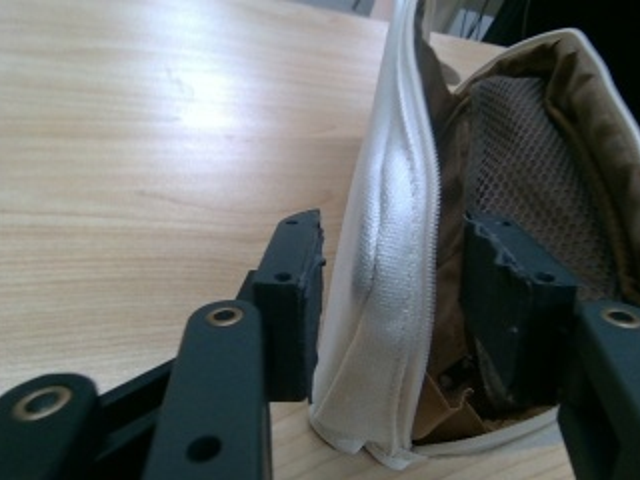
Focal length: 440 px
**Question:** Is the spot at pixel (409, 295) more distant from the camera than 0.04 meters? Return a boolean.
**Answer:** true

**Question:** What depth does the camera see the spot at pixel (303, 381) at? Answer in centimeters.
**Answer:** The spot at pixel (303, 381) sits 7.9 centimeters from the camera.

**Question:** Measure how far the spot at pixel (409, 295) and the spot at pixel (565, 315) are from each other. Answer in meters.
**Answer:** Going straight from the spot at pixel (409, 295) to the spot at pixel (565, 315) covers 0.029 meters.

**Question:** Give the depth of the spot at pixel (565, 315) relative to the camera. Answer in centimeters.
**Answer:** The range from the camera to the spot at pixel (565, 315) is 7.0 centimeters.

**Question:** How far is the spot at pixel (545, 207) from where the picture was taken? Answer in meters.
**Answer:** The spot at pixel (545, 207) has a depth from the camera of 0.117 meters.

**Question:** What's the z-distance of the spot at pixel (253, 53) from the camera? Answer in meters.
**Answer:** Along the camera's viewing axis, the spot at pixel (253, 53) is 0.318 meters out.

